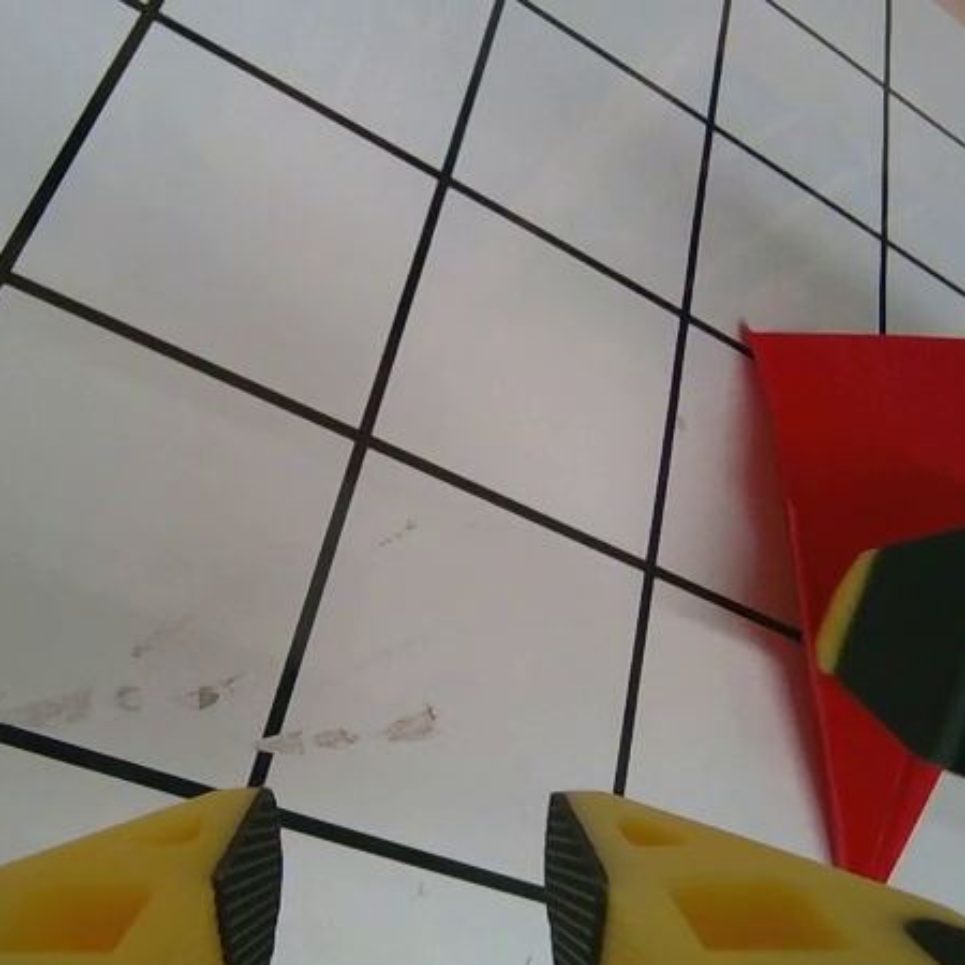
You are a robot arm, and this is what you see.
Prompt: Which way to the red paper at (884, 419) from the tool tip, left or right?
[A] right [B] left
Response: [A]

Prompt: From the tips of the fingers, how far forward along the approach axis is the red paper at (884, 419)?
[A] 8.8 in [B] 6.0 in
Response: [A]

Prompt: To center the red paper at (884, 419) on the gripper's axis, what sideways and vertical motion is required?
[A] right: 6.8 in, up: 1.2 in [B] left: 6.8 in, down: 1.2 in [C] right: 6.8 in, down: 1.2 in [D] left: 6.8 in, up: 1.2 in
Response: [C]

